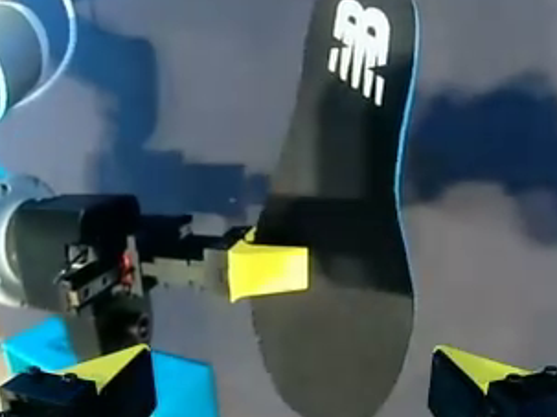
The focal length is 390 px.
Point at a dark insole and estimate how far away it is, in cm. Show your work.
Location: (331, 338)
Edges: (267, 197), (398, 200)
Span in pixels = √((398 − 267)² + (200 − 197)²) = 131 px
Physical span ≈ 6.5 cm
Distance = focal length × physical span ÷ span in pixels = 390 × 6.5 ÷ 131 = 19.4 cm
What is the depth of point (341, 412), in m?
0.20
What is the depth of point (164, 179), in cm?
49.7
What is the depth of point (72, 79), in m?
0.53
